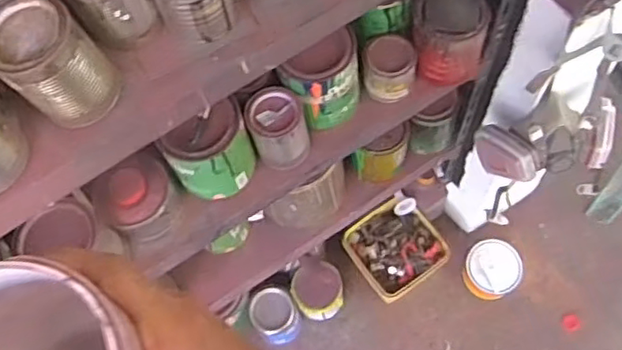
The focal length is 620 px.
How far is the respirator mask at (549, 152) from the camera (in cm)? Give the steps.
Endpoints: (472, 150), (617, 115)
Physical size ≈ 22.3 cm
Apparent size = √((617 - 472)² + (150 - 115)²) = 149 px
Depth = focal length × physical size / apparent size = 620 × 22.3 / 149 = 92.8 cm
